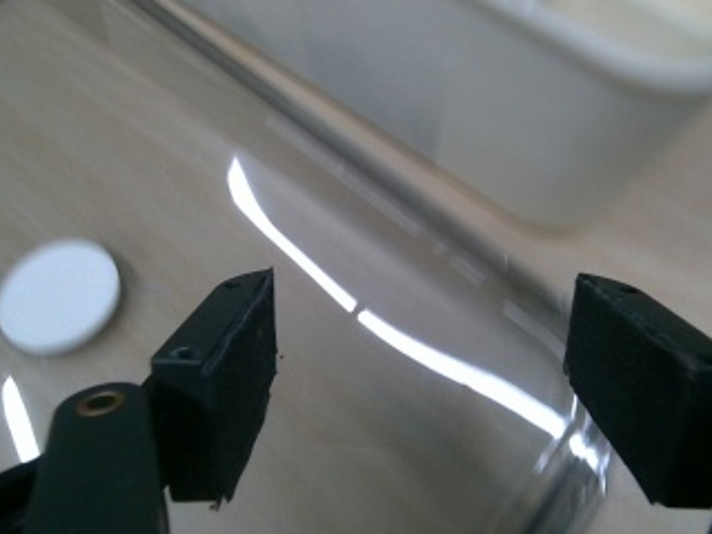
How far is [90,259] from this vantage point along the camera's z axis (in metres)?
0.16

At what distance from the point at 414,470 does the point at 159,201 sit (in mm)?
125

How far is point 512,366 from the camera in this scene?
14.9cm

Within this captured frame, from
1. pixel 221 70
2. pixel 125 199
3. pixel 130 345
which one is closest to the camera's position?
pixel 130 345

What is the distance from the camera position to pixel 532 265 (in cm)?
16.3

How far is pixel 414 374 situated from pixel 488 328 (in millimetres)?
28

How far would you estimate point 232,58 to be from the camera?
0.20 m

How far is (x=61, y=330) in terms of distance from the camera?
0.15m

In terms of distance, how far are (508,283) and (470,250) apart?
0.056ft

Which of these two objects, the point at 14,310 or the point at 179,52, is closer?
the point at 14,310

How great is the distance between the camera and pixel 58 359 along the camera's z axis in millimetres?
152

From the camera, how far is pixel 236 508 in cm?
13.3

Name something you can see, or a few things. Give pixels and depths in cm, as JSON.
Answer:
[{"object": "knob", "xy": [58, 294], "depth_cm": 15.6}, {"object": "lid", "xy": [272, 145], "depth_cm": 18.5}]

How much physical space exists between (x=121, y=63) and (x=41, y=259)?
93 mm

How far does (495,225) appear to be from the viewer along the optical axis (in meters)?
0.17

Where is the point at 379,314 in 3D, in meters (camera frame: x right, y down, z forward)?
(0.008, 0.015, 0.156)

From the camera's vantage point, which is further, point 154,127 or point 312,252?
point 154,127

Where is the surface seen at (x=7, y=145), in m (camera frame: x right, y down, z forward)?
(-0.132, -0.046, 0.187)
